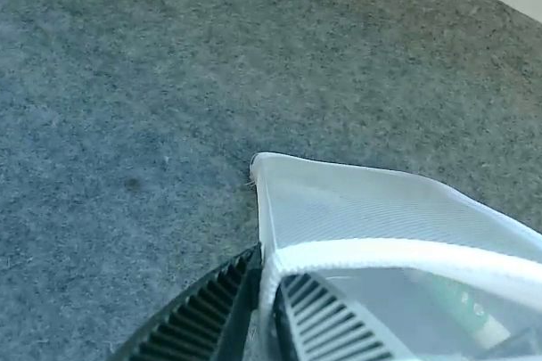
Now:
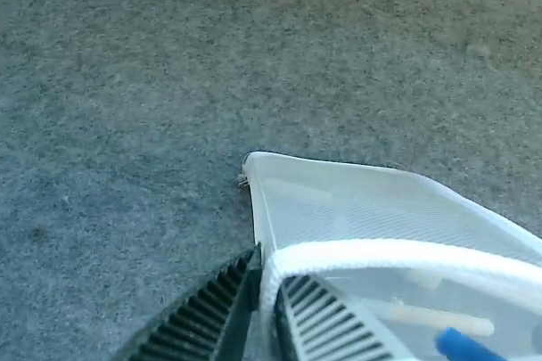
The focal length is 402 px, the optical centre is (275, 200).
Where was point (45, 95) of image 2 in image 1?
[171, 57]
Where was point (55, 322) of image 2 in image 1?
[128, 271]
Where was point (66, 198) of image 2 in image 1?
[166, 158]
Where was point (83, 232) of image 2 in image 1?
[174, 195]
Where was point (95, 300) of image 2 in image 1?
[169, 263]
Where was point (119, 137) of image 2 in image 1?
[228, 116]
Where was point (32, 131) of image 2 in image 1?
[151, 87]
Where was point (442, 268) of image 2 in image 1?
moved
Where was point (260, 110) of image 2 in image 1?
[365, 128]
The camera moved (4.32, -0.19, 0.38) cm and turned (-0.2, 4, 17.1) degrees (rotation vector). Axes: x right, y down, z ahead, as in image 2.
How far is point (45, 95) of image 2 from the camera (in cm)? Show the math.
Match in image 1: (171, 57)
Lens distortion: small
Corrected for the turn = (171, 57) rotated by (0.2, -4, -17.1) degrees = (102, 94)
Disparity in x = 102 − 45 = 57 px
Pixels from centre = 102 − 275 = -173 px
Depth = (focal length × move right − pixels from centre × move ahead) / disparity = (402 × 4.32 − (-173) × 0.38) / 57 = (1736.64 − (-65.74)) / 57 = 1802.38 / 57 = 31.6 cm
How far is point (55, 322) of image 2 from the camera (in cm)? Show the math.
Match in image 1: (128, 271)
Lens distortion: small
Corrected for the turn = (128, 271) rotated by (0.2, -4, -17.1) degrees = (124, 317)
Disparity in x = 124 − 55 = 69 px
Pixels from centre = 124 − 275 = -151 px
Depth = (focal length × move right − pixels from centre × move ahead) / disparity = (402 × 4.32 − (-151) × 0.38) / 69 = (1736.64 − (-57.38)) / 69 = 1794.02 / 69 = 26.0 cm
